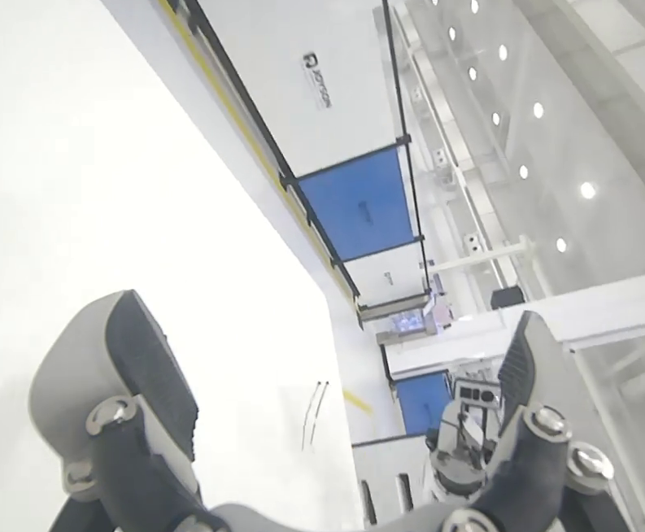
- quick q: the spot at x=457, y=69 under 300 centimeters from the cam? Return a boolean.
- False
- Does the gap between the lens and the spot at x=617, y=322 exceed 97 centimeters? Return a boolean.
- True
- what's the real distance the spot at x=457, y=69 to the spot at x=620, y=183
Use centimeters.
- Roughly 310.5 centimeters.
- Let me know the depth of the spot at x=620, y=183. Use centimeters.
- Roughly 320.3 centimeters.
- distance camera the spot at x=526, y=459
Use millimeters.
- Roughly 69 millimeters.
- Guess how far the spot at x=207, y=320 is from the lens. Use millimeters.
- Roughly 404 millimeters.
